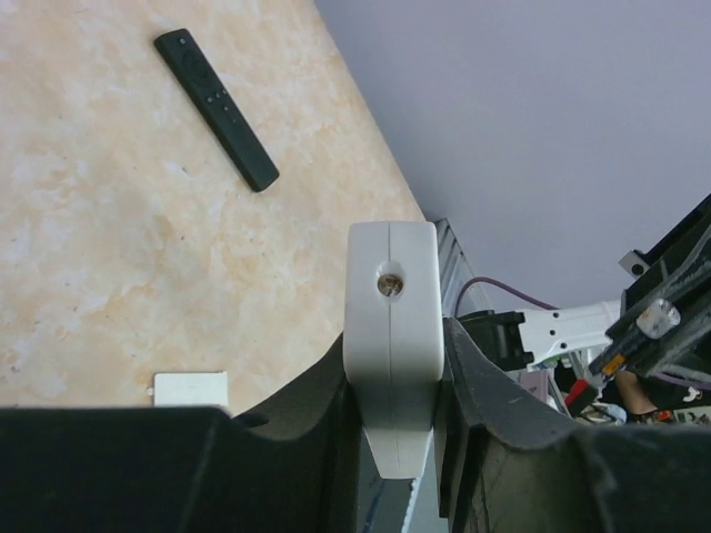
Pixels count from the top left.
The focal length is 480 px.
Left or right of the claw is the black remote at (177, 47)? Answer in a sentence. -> Relative to the end effector, the black remote falls on the left.
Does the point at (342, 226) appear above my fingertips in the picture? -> Yes.
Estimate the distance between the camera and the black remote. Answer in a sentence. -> In this image, the depth of the black remote is roughly 40.3 cm.
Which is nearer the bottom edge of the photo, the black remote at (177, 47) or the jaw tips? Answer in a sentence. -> The jaw tips are nearer the bottom of the photo than the black remote at (177, 47).
